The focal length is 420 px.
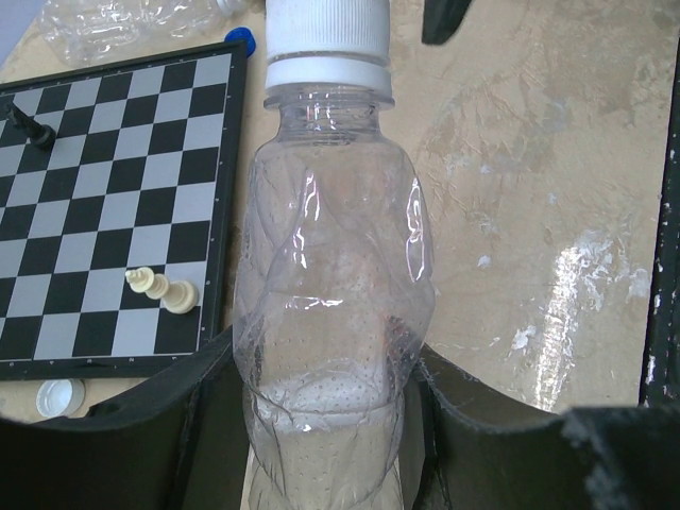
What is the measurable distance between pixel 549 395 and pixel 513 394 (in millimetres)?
22

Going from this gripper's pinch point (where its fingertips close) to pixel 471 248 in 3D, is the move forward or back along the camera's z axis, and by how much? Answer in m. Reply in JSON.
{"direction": "forward", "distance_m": 0.156}

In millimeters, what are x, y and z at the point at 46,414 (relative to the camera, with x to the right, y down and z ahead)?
(-228, 119, 311)

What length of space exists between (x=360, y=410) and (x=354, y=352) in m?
0.013

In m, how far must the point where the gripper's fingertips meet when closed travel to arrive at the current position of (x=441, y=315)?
0.163

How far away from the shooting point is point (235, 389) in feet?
0.347

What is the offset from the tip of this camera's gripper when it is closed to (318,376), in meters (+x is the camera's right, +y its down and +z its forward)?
(0.002, 0.000, -0.062)

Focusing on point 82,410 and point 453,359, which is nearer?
point 453,359

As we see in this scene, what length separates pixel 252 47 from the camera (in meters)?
0.411

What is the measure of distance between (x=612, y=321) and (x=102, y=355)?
1.189ft

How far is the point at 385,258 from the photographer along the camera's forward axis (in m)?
0.091

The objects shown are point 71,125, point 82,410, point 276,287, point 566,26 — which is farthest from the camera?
point 71,125

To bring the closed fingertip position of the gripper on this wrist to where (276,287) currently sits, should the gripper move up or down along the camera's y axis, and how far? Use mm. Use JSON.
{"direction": "up", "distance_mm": 18}

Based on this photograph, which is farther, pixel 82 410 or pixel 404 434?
pixel 82 410

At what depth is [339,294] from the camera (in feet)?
0.286

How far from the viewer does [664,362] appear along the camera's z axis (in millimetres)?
252

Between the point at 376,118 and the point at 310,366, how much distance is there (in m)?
0.058

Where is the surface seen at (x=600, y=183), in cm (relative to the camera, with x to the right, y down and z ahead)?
(18.7, -5.5, 30.2)

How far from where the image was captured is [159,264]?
1.076 feet

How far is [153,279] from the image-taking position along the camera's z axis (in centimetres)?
26.6

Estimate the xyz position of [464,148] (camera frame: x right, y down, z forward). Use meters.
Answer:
(0.095, -0.089, 0.334)

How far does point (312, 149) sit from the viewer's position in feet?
0.299

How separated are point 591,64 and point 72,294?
1.527 ft

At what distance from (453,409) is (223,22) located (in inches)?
19.26

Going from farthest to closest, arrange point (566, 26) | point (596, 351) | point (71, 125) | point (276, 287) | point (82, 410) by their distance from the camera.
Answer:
point (71, 125), point (566, 26), point (82, 410), point (596, 351), point (276, 287)

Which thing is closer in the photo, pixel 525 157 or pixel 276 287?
pixel 276 287

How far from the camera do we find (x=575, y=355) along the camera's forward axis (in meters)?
0.266
